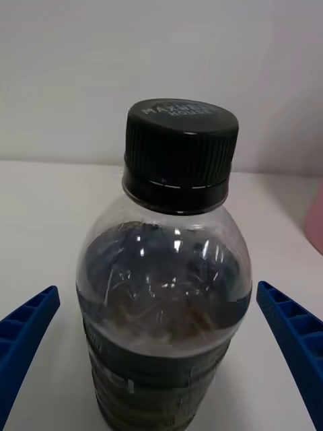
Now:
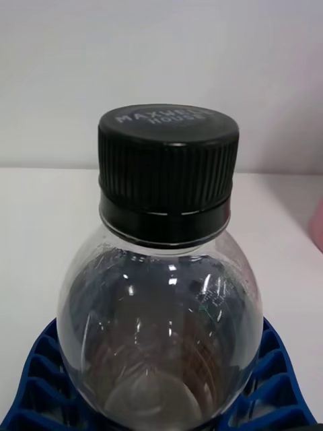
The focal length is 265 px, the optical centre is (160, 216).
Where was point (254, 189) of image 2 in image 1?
[252, 188]
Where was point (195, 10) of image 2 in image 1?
[201, 14]
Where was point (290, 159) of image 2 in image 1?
[287, 161]
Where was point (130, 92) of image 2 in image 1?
[136, 90]
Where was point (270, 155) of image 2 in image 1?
[269, 155]
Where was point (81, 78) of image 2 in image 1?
[90, 75]
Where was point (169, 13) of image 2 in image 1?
[177, 16]
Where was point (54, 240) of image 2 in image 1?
[60, 228]
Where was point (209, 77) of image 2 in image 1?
[212, 79]
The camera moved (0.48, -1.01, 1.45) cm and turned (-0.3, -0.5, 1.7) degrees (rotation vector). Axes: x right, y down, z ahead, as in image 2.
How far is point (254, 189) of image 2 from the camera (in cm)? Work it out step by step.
In image 1: (252, 188)
Lens distortion: small
Without the rotation = (252, 188) rotated by (0.3, 0.5, -1.7) degrees = (254, 184)
Shift in y = 184 − 189 = -5 px, too small to triangulate
Estimated depth ≈ 40.4 cm
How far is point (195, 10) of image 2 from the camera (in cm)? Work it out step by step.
In image 1: (201, 14)
Lens distortion: small
Without the rotation = (201, 14) rotated by (0.3, 0.5, -1.7) degrees = (197, 10)
Shift in x = 197 − 195 = 2 px, too small to triangulate
Estimated depth ≈ 30.9 cm
